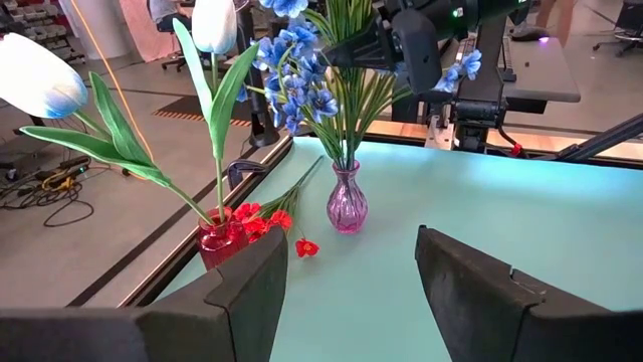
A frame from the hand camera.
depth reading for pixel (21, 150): 8.4 ft
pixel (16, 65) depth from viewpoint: 0.6 ft
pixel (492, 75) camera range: 1.7 ft
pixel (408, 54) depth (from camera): 0.8 ft
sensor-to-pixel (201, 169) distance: 7.7 ft
